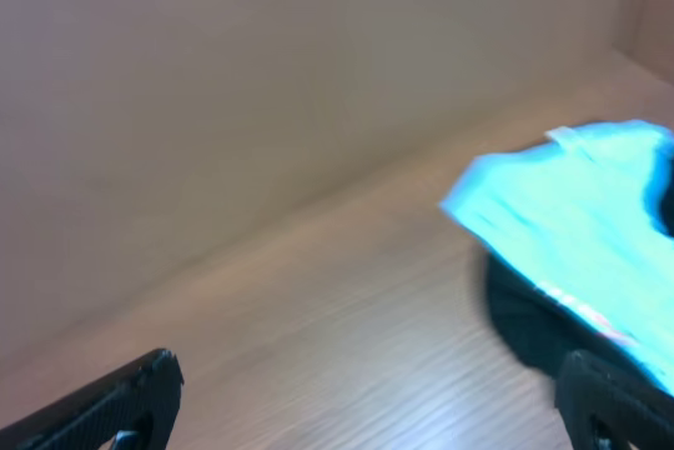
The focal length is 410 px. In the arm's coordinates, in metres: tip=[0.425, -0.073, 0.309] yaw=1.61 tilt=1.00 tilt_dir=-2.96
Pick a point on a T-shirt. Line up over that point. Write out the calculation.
T-shirt: pixel (584, 238)
Spot straight below the gripper: (444, 447)
Error right in the picture ≈ 0.161 m
Error up in the picture ≈ 0.191 m
Picture right, in the arm's axes = (cos(yaw), sin(yaw)) = (cos(1.61), sin(1.61)) = (-0.039, 0.999)
Picture up, in the arm's axes = (-sin(yaw), cos(yaw)) = (-0.999, -0.039)
Move = error right × picture right + error up × picture up = 0.161 × (-0.039, 0.999) + 0.191 × (-0.999, -0.039) = (-0.197, 0.153) m
Target = tip + move = (0.425, -0.073) + (-0.197, 0.153) = (0.228, 0.080) m
Distance to move = √((-0.197)² + 0.153²) = 0.249 m
Lined up before the move (within 0.02 m)? 0.249 ≥ 0.02, so no
